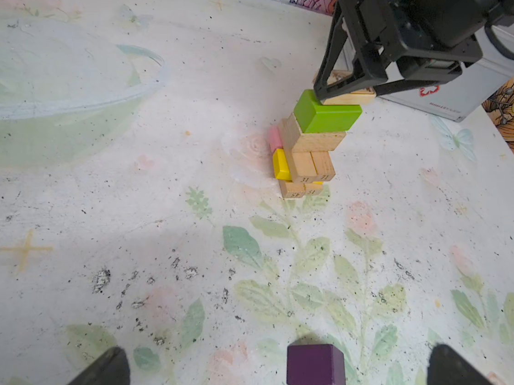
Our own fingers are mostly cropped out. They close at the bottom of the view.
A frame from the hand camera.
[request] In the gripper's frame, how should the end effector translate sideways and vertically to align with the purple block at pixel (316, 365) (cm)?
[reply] right: 3.2 cm and down: 15.4 cm
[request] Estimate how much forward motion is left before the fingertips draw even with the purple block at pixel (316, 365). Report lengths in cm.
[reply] 11.0 cm
